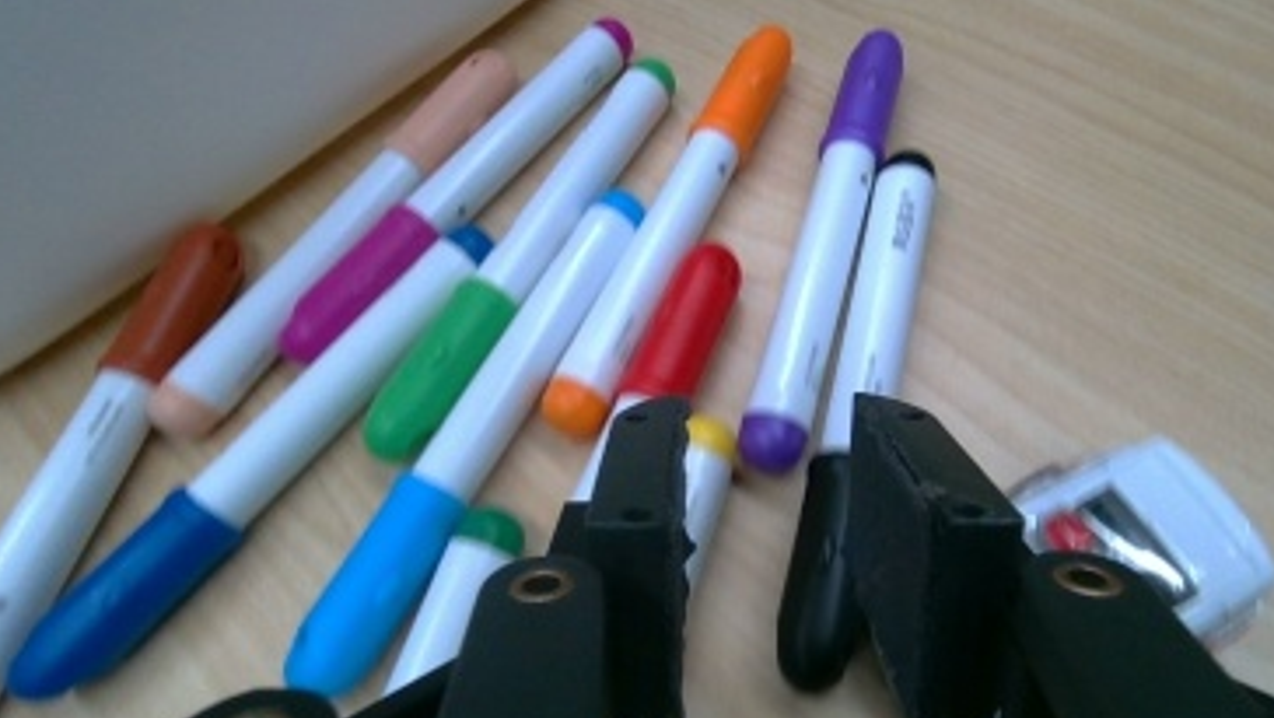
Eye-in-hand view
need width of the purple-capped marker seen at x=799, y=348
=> roughly 0.013 m
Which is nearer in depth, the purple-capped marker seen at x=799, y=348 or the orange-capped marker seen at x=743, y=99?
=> the purple-capped marker
